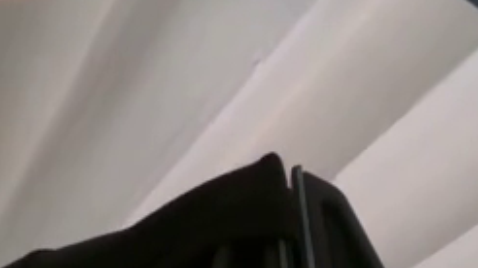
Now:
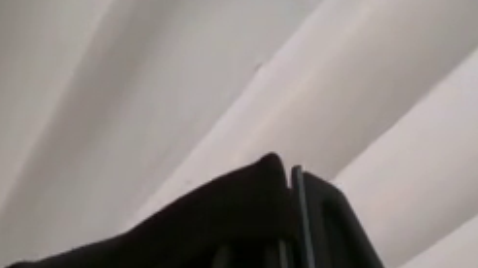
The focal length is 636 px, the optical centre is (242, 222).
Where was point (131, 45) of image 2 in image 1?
[133, 43]
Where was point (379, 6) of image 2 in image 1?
[376, 8]
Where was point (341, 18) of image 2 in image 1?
[338, 19]
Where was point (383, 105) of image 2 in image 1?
[381, 108]
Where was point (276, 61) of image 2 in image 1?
[273, 60]
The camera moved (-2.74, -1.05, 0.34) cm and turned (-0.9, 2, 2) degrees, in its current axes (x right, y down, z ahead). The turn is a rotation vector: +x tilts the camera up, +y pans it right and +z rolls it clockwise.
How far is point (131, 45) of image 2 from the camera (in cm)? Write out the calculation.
Match in image 1: (133, 43)
Lens distortion: small
Without the rotation = (133, 43) rotated by (0.9, -2, -2) degrees = (103, 35)
Shift in x = 103 - 131 = -28 px
Pixels from centre = 103 - 242 = -139 px
Depth = (focal length · move right - pixels from centre · move ahead) / shift = (636 · (-2.74) - (-139) · 0.34) / (-28) = (-1742.64 - (-47.26)) / (-28) = -1695.38 / (-28) = 60.5 cm
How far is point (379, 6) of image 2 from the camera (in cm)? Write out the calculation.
Match in image 1: (376, 8)
Lens distortion: small
Without the rotation = (376, 8) rotated by (0.9, -2, -2) degrees = (346, -6)
Shift in x = 346 - 379 = -33 px
Pixels from centre = 346 - 242 = 104 px
Depth = (focal length · move right - pixels from centre · move ahead) / shift = (636 · (-2.74) - 104 · 0.34) / (-33) = (-1742.64 - 35.36) / (-33) = -1778 / (-33) = 53.9 cm
